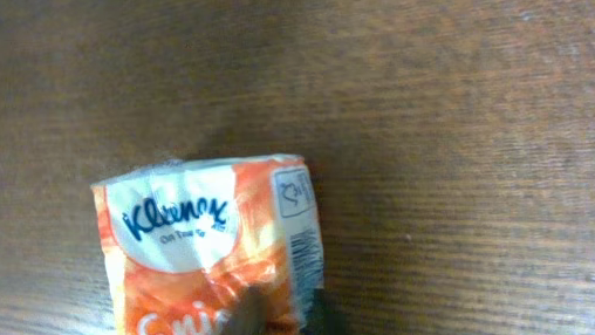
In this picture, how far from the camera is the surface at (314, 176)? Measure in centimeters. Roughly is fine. 11 centimeters
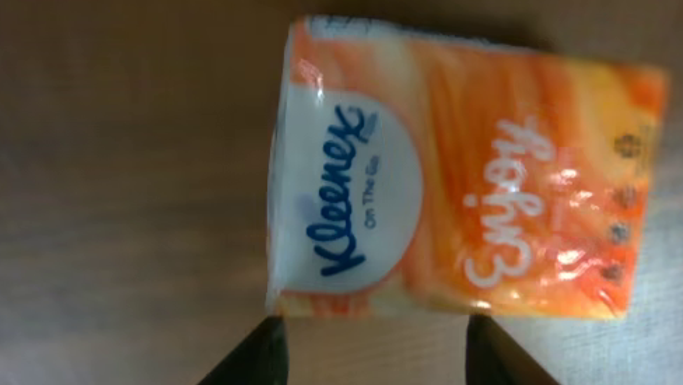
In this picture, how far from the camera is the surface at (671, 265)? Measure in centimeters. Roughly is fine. 12 centimeters
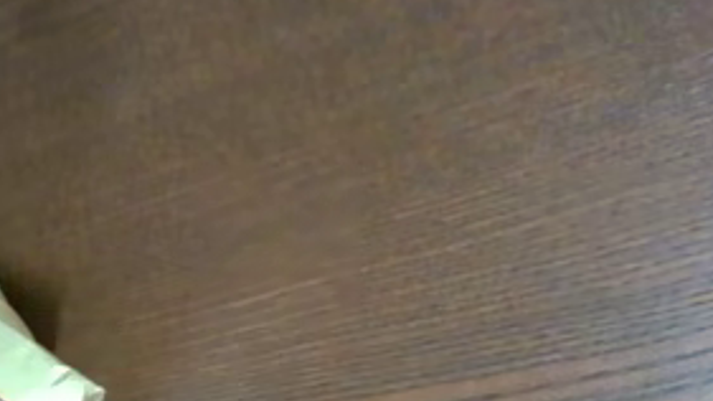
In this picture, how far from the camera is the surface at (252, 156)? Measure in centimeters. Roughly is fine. 25 centimeters
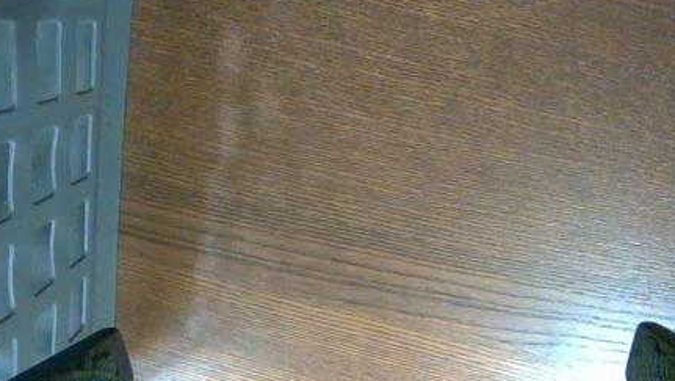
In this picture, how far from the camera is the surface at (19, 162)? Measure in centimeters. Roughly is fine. 17 centimeters
